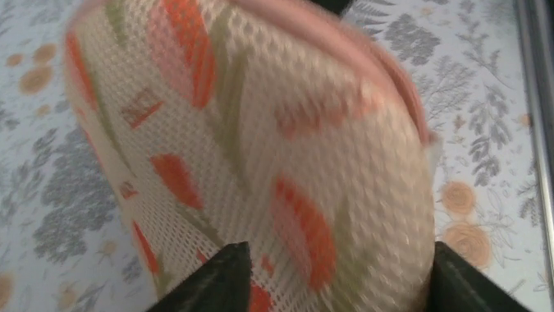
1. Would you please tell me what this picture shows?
A close-up view shows a pale fabric-like item with orange-red and green shapes on it, held above a patterned surface, with dark, blurry gripper parts at the edges.
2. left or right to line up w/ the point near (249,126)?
I'm going with left.
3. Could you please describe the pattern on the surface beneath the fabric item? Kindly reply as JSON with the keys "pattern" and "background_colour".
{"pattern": "small floral sprigs and round tan spots", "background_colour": "pale grey"}
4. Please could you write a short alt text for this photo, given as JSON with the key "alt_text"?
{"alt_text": "Close-up of a pale item with an orange-red and green print above a patterned surface, with dark gripper parts at the edges."}
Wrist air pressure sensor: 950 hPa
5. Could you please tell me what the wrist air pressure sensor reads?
950 hPa
